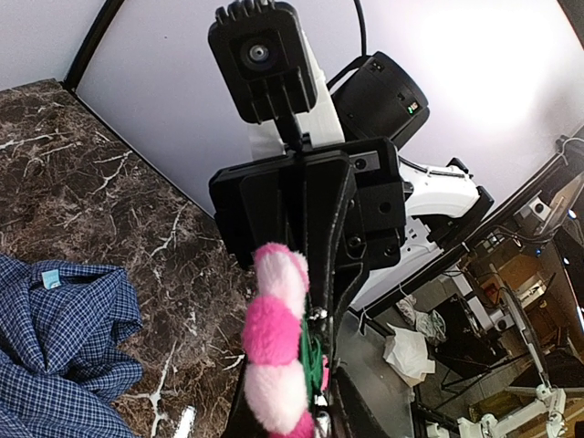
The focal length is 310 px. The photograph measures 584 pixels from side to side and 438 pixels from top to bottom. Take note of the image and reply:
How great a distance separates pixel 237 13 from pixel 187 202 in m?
0.604

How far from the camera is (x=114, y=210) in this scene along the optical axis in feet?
1.638

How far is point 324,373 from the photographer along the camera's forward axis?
8.4cm

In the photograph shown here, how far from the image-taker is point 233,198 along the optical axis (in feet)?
0.501

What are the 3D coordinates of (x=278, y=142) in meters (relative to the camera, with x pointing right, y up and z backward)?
(-0.004, 0.039, -0.159)

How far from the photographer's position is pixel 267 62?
11.4 centimetres

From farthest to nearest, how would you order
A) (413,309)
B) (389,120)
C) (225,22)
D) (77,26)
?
(413,309) → (77,26) → (389,120) → (225,22)

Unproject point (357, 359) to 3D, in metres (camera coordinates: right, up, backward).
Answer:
(0.173, -0.351, -0.710)

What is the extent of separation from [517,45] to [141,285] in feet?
2.882

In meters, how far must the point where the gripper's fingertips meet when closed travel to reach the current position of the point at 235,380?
0.424

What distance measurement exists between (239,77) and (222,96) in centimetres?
56.3

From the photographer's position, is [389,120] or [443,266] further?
[443,266]

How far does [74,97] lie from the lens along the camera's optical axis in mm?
602

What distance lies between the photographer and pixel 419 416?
2.358ft

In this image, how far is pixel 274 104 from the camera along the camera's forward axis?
127 mm

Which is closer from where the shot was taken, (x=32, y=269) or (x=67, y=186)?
(x=32, y=269)

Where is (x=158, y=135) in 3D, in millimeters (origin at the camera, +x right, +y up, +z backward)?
(-306, 196, -684)

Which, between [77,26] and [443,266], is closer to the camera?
[77,26]

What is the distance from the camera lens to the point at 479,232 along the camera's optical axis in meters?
0.688

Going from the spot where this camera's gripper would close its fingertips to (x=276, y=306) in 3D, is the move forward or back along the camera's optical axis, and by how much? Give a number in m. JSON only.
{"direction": "back", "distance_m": 0.027}

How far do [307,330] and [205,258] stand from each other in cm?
54.4

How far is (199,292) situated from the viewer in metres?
0.529

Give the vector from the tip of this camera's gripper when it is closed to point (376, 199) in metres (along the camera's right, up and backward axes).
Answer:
(0.043, 0.064, -0.064)

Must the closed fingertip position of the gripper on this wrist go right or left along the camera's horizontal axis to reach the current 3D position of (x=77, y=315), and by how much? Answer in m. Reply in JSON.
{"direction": "left", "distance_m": 0.207}

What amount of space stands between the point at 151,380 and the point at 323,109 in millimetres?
395

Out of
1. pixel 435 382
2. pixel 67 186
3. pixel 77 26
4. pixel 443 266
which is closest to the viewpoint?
pixel 67 186

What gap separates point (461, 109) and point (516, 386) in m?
2.916
